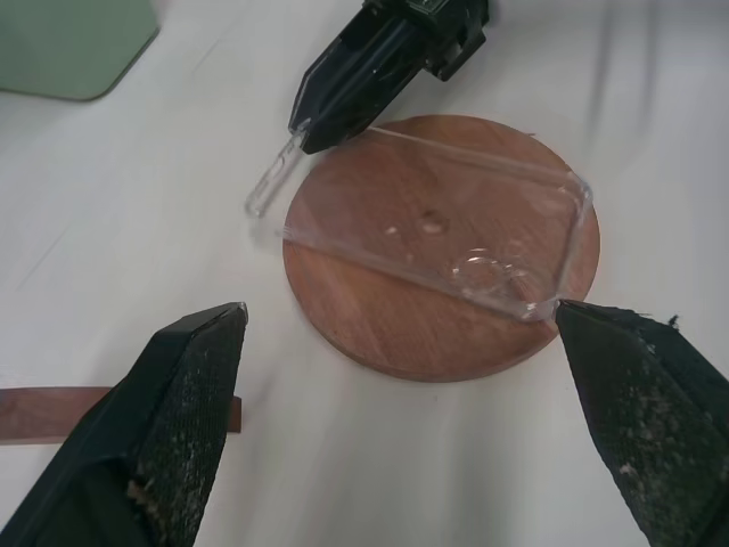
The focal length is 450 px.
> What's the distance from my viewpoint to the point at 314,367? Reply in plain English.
Roughly 195 mm from the viewpoint.
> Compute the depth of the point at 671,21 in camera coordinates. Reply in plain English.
253 mm from the camera.
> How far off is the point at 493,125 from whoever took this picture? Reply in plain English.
The camera is 229 mm from the point at 493,125.
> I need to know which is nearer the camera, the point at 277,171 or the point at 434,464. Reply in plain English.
The point at 434,464 is the nearer one.
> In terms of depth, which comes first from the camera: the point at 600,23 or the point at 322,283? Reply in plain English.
It looks like the point at 322,283 is nearer.
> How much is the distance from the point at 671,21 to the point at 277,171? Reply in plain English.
I'd say 240 mm.
